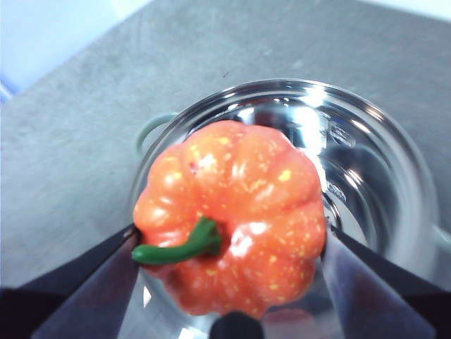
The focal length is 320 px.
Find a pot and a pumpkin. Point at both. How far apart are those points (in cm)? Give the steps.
Pot: pixel (373, 170), depth: about 27.5 cm
Pumpkin: pixel (246, 191), depth: about 11.9 cm
Gap across the image: about 11.7 cm
Depth gap = 27.5 - 11.9 = 15.6 cm
Distance = sqrt(gap across the image^2 + depth gap^2) = sqrt(11.7^2 + 15.6^2) = 19.5 cm
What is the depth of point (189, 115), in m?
0.326
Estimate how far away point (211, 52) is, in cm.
61.6
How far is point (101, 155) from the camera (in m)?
0.512
